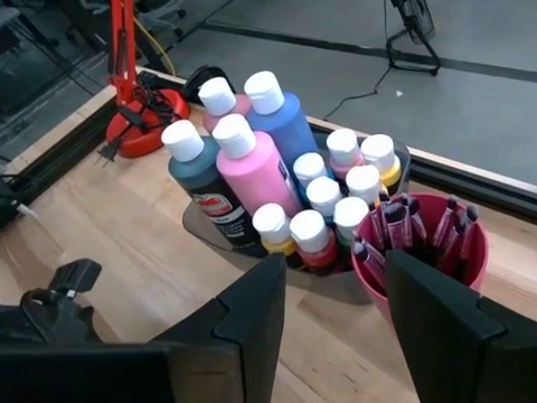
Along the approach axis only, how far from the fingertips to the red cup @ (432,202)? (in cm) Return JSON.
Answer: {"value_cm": 12.1}
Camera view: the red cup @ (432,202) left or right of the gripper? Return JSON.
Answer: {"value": "right"}
